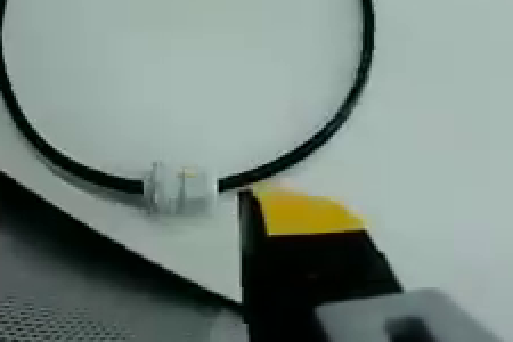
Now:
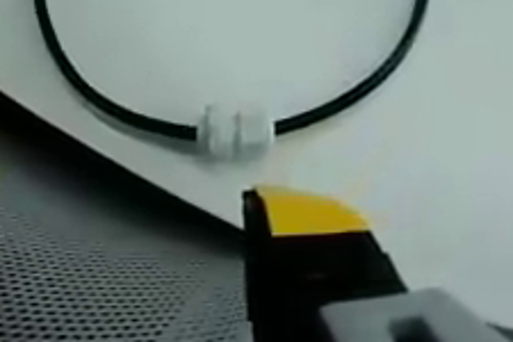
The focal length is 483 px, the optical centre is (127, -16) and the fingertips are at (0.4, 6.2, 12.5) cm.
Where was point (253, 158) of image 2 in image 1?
[196, 212]
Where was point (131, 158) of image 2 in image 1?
[79, 209]
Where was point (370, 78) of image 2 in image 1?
[314, 138]
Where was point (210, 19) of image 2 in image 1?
[159, 79]
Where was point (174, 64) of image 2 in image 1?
[122, 123]
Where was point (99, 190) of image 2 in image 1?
[46, 238]
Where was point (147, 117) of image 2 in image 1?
[95, 170]
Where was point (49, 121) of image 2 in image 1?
[1, 170]
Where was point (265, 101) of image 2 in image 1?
[208, 161]
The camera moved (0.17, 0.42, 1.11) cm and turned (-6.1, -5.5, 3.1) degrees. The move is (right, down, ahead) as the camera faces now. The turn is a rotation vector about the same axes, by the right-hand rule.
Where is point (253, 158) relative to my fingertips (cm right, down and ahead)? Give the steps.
In image 1: (196, 212)
Lens distortion: too large to triangulate
Depth by eye ≈ 19.7 cm
Right of the camera ≈ 5.5 cm
Down from the camera ≈ 7.7 cm
From the fingertips = (right, down, depth) - fingertips = (5.5, 7.7, 19.7) - (0.4, 6.2, 12.5) = (5.1, 1.5, 7.2) cm
Would the fingertips close on that exact spot? no
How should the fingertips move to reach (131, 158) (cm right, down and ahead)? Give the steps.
In image 1: (79, 209)
Lens distortion: too large to triangulate
Depth by eye ≈ 21.1 cm
Right of the camera ≈ 0.1 cm
Down from the camera ≈ 8.0 cm
From the fingertips = (right, down, depth) - fingertips = (0.1, 8.0, 21.1) - (0.4, 6.2, 12.5) = (-0.3, 1.8, 8.6) cm
Would the fingertips close on that exact spot? no
